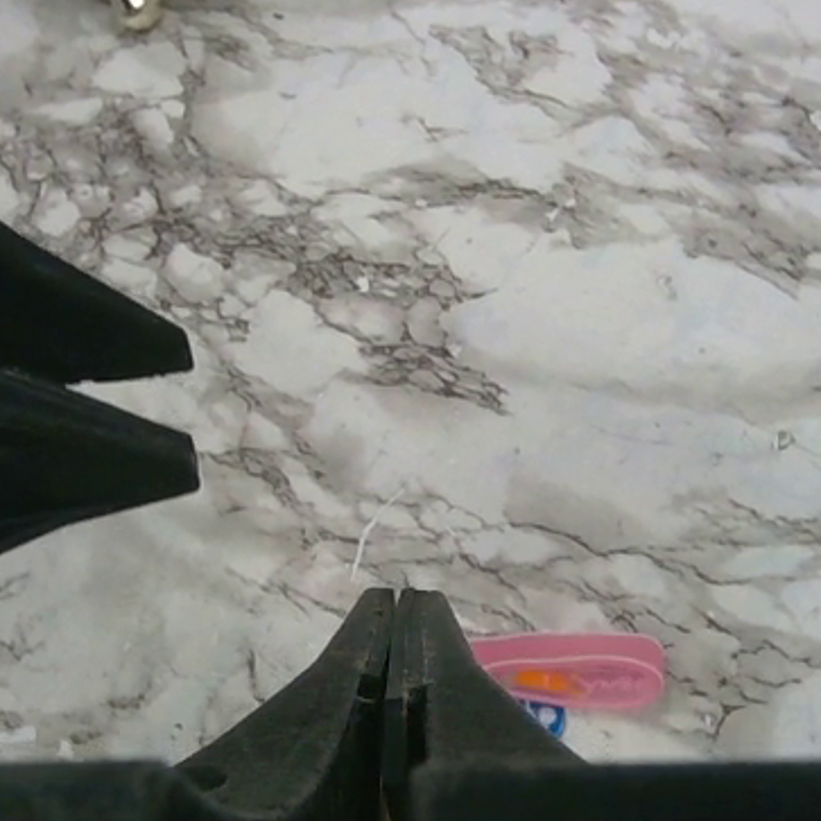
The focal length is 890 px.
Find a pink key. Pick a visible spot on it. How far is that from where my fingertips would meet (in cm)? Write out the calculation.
Where the fingertips would meet: at (399, 604), depth: about 14.9 cm
Pink key: at (564, 670), depth: about 29.3 cm
Forward = object depth - fingertip depth = 29.3 - 14.9 = 14.4 cm
Right of the fingertips: about 4.7 cm
Down from the fingertips: about 3.9 cm
Straight-line distance = sqrt(forward^2 + right^2 + down^2) = sqrt(14.4^2 + 4.7^2 + 3.9^2) = 15.6 cm
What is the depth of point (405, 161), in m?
0.409
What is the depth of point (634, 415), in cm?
33.8
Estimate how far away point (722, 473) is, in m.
0.322
